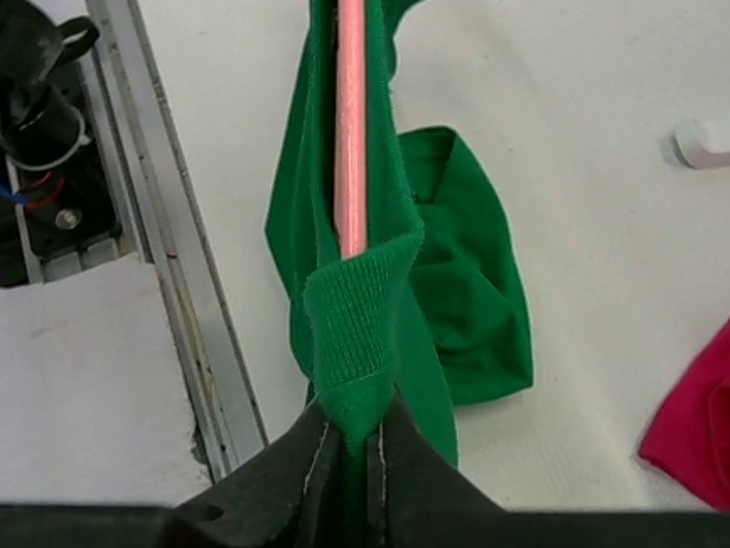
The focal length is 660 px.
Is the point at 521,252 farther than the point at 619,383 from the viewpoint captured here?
Yes

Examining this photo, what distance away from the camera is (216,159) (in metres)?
0.547

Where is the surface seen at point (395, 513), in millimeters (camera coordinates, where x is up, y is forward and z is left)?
(-27, 72, -3)

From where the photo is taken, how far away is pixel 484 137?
20.81 inches

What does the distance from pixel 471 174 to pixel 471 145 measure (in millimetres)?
64

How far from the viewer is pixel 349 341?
0.110m

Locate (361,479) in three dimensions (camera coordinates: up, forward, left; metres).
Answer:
(-0.030, 0.093, 0.000)

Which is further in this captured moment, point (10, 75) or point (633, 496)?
point (10, 75)

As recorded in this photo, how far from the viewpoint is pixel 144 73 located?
60.5 cm

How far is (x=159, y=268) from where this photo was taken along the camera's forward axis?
20.29 inches

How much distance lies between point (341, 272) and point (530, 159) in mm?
436

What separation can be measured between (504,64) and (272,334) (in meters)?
0.295

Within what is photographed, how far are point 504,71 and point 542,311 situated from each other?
21.4 centimetres

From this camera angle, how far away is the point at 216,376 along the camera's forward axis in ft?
1.546

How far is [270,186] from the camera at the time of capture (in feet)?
1.740

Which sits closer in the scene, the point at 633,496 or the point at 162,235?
the point at 633,496

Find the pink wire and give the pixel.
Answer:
[349, 69]

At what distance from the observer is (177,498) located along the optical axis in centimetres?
43.2
